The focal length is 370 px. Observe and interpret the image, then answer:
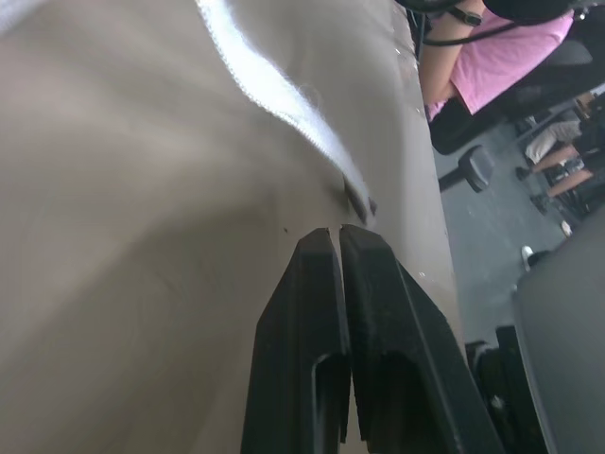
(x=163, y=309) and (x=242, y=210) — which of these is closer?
(x=163, y=309)

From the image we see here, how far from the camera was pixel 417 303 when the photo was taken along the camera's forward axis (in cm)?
6.7

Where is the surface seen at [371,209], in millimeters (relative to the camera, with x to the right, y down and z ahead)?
(25, -5, 141)

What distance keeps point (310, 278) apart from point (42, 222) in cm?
5.8

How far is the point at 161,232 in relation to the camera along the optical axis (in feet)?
0.292

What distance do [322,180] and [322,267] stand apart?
0.214 feet

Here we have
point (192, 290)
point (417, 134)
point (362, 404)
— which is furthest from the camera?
point (417, 134)

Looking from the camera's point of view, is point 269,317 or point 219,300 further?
point 219,300

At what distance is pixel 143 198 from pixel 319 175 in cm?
6.2

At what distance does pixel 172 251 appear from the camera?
8.7 centimetres

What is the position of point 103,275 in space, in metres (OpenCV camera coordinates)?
(-0.042, 0.011, 0.077)

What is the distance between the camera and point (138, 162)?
95 millimetres

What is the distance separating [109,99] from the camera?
0.099 m

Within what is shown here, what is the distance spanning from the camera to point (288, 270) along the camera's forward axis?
0.074m

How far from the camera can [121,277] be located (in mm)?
79

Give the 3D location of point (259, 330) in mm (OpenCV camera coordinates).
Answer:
(-8, 19, 65)

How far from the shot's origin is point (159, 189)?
9.4 centimetres

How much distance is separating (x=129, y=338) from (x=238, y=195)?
4.9 cm

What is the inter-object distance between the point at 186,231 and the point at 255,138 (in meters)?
0.046

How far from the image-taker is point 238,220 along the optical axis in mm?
104

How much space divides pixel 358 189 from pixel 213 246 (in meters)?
0.064

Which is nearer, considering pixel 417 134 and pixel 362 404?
pixel 362 404

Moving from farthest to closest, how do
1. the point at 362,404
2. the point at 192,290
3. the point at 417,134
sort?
1. the point at 417,134
2. the point at 192,290
3. the point at 362,404
